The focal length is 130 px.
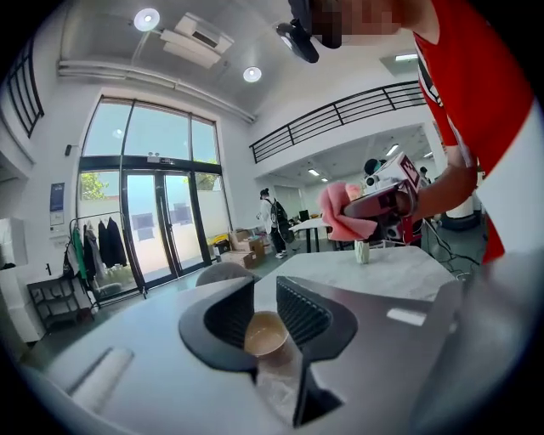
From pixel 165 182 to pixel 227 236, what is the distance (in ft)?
6.717

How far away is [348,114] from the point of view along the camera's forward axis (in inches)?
108.64

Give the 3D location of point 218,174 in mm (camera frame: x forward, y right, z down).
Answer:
(3666, -1508, -1238)

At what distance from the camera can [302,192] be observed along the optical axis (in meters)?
8.025

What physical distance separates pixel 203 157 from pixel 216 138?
97.1cm

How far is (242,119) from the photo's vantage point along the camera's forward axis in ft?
14.325

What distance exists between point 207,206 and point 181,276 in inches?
74.19

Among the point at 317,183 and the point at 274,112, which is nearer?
the point at 274,112

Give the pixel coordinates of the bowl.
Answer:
(267, 335)

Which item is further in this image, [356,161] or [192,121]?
[356,161]

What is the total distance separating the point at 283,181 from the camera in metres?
6.382

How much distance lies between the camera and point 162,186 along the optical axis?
93.84 inches

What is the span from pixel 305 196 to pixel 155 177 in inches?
295.23

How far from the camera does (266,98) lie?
157.69 inches

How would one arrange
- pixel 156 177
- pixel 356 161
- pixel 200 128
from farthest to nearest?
1. pixel 356 161
2. pixel 200 128
3. pixel 156 177

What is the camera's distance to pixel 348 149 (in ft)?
12.117

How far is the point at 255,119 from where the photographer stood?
447.8 centimetres

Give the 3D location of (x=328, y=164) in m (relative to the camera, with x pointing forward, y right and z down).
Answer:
(4.969, 2.572, -2.174)
